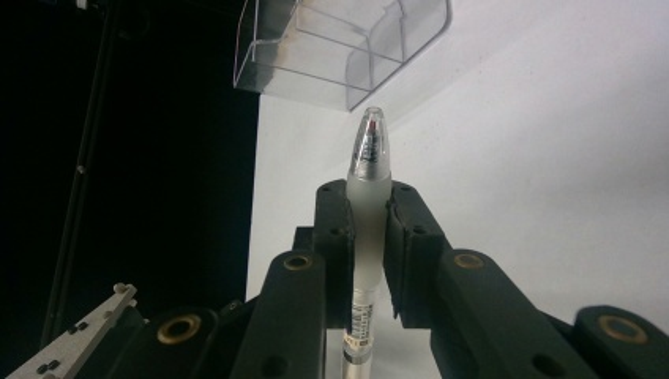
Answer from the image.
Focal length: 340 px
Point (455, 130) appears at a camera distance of 17.9 centimeters.
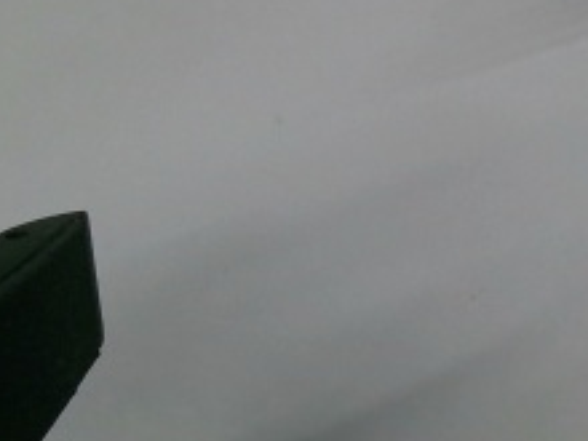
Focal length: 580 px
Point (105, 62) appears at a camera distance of 19.4 centimeters.
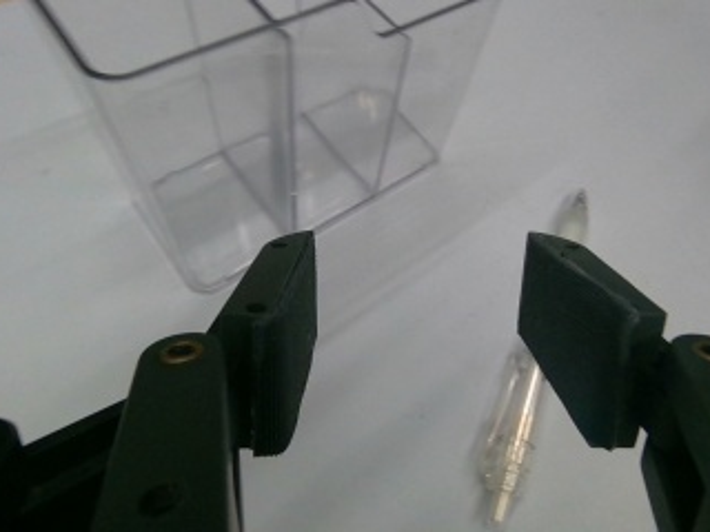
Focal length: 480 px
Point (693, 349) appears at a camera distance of 6.7 centimeters.
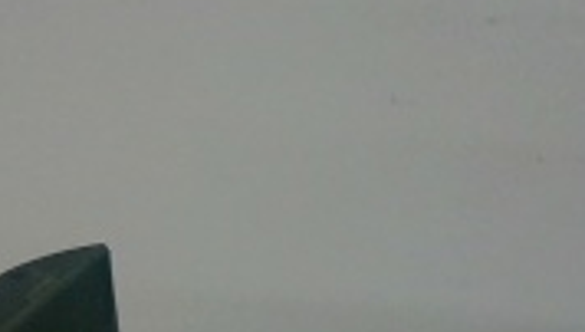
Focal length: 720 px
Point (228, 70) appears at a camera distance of 26.0 centimeters.
